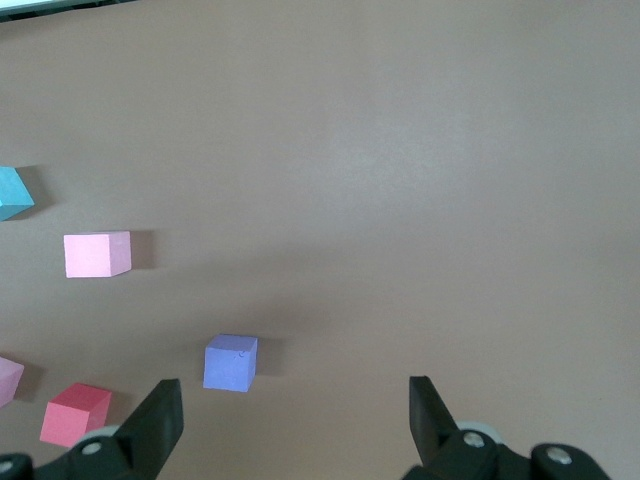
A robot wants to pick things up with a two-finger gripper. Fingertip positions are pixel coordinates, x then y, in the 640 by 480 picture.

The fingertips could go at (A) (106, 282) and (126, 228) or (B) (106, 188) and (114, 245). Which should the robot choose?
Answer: A

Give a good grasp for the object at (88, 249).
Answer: [[103, 225], [103, 281]]

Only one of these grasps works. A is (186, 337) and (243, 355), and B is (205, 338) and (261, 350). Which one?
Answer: B

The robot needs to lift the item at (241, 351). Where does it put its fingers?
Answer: [[204, 358], [259, 364]]

